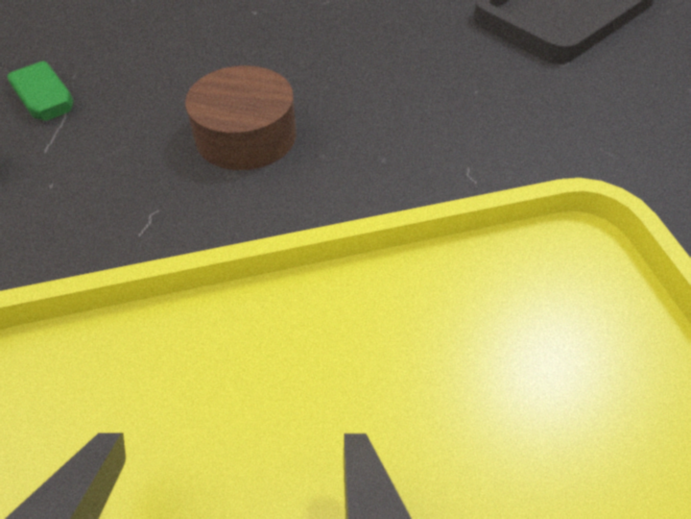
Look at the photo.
Would you say the point at 39,282 sits under 94 millimetres away from the camera? True or false?
=> false
Which is more close to camera, the point at 459,100 or the point at 178,340?
=> point at 178,340
Tell me which of the tray seen at 556,23 and the cylinder seen at 242,117 is more distant from the lens.
=> tray
Tell me the distance between the plug seen at 39,89 and the cylinder seen at 242,117. [mm] Digits only.
=> 109
Out of the plug seen at 39,89 and the point at 422,305, which one is the farther away?
=> plug seen at 39,89
